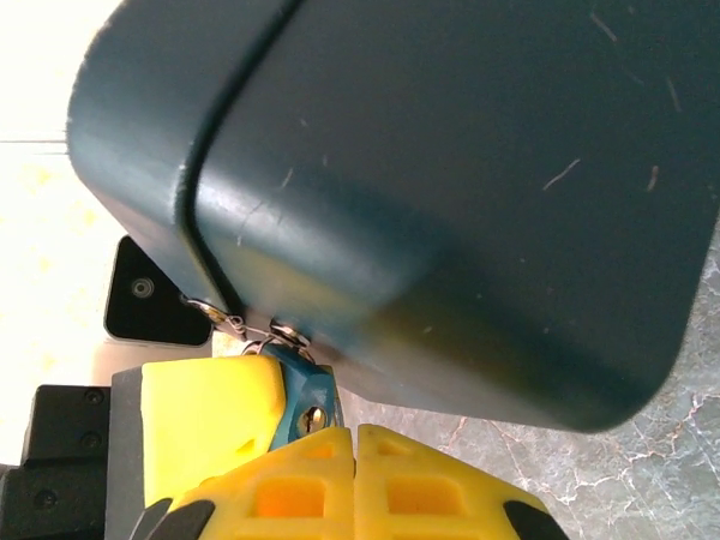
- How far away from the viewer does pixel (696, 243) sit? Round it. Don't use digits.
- Six centimetres.
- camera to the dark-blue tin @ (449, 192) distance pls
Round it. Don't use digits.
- Six centimetres.
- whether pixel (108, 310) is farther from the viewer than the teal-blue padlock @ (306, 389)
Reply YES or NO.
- YES.
